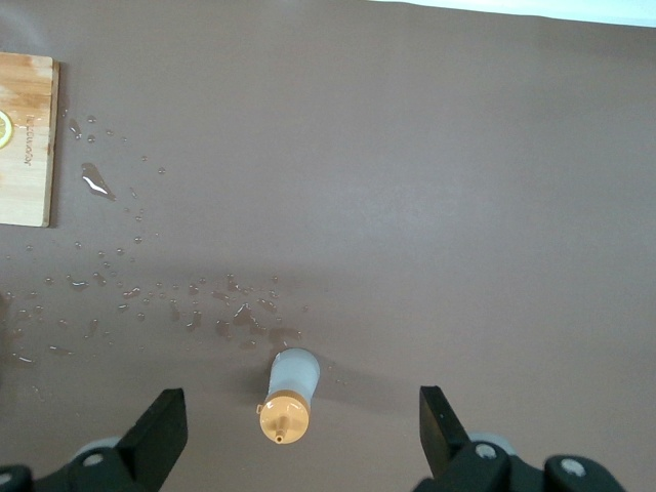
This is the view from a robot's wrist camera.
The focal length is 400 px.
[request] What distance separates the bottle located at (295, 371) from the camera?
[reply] Depth: 50.2 cm.
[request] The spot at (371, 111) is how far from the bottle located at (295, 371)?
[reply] Just about 37.7 cm.
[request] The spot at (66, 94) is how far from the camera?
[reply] I'd estimate 56.9 cm.
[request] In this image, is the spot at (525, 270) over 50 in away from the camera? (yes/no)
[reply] No.
